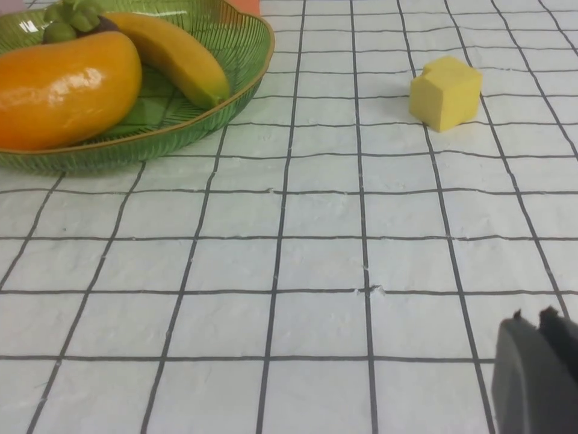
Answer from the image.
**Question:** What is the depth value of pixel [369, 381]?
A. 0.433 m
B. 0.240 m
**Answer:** B

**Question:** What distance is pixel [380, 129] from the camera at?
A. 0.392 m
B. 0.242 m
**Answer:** A

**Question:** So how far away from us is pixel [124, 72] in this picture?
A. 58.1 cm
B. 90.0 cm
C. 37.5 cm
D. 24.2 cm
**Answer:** C

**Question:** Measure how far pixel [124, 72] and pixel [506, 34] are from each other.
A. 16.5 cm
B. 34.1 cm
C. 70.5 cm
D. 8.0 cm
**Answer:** B

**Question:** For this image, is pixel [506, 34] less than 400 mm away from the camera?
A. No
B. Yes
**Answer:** A

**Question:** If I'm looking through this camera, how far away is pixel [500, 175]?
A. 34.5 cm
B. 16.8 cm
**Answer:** A

